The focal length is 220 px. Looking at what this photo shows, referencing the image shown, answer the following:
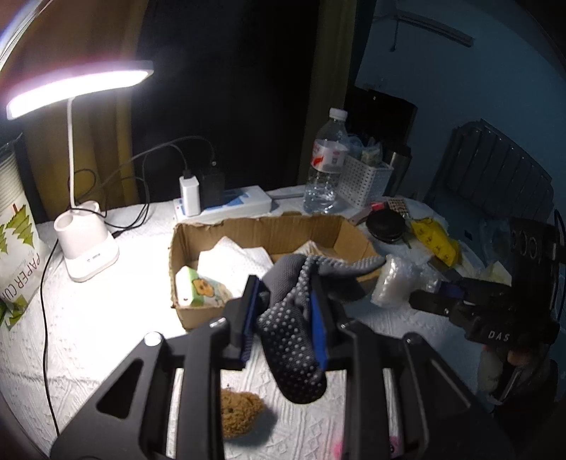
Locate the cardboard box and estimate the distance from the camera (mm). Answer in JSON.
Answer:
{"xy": [269, 234], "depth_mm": 320}

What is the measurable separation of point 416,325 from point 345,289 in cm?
23.5

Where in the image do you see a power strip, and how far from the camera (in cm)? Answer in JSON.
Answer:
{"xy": [226, 205], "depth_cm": 39.4}

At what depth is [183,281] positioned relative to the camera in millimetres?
203

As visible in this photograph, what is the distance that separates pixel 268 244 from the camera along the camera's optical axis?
33.0cm

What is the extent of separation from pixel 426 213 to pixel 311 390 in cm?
55.1

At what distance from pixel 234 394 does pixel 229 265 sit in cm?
16.0

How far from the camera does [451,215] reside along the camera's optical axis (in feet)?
4.37

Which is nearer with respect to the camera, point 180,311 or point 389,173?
point 180,311

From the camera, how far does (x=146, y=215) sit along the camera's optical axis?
0.35 metres

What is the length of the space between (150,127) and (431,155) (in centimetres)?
219.9

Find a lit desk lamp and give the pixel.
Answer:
[84, 247]

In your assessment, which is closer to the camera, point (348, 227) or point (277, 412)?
point (277, 412)

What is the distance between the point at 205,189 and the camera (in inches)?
13.85

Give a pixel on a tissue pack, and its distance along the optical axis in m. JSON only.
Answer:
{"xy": [194, 289], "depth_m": 0.197}

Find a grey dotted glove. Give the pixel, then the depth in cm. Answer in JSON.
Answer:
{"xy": [293, 339], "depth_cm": 8.9}

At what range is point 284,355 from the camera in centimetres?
8.4

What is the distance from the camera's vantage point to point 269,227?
0.31 metres

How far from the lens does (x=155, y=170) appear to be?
2.113 feet

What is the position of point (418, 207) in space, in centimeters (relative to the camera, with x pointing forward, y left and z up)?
(49.7, -37.0, 5.8)

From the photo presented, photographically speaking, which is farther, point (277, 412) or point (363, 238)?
point (363, 238)

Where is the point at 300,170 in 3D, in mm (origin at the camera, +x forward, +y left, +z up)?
(1076, -97, 296)
